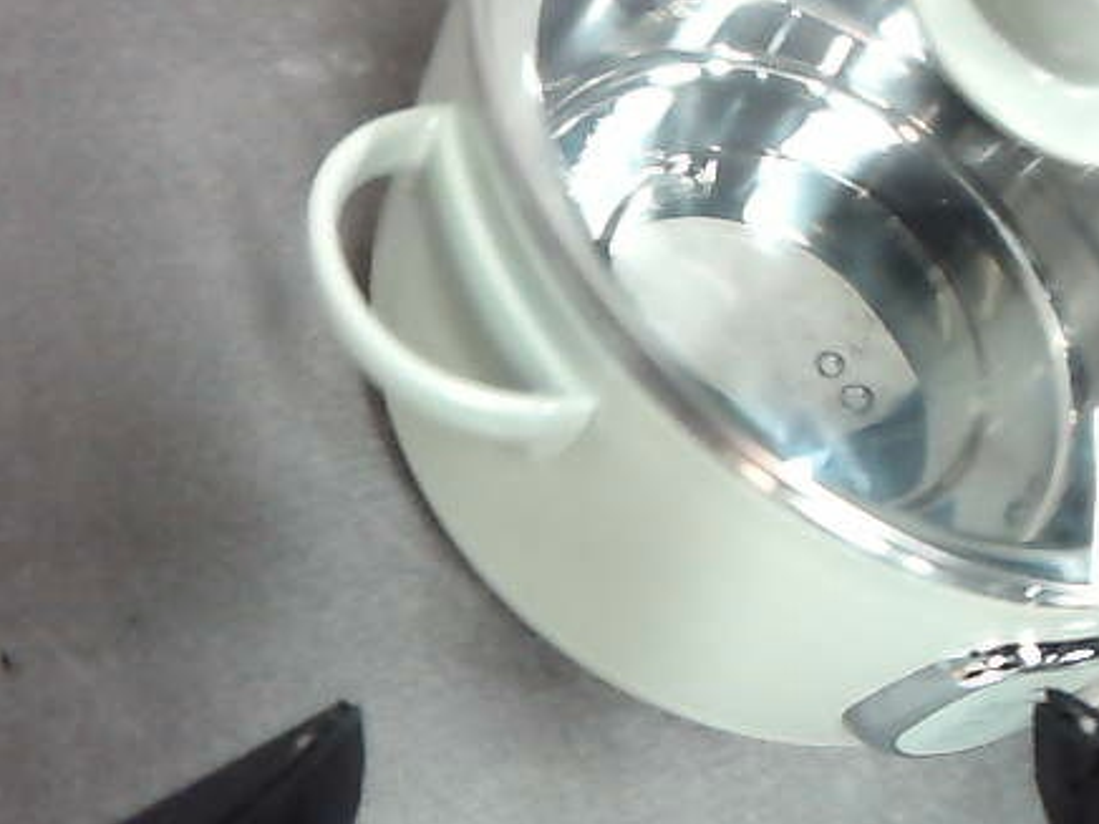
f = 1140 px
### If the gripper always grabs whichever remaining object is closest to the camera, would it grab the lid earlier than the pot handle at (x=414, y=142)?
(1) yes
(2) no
2

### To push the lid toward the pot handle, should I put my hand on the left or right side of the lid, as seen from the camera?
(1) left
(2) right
2

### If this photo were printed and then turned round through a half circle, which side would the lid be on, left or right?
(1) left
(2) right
1

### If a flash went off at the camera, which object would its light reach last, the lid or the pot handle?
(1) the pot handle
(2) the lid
2

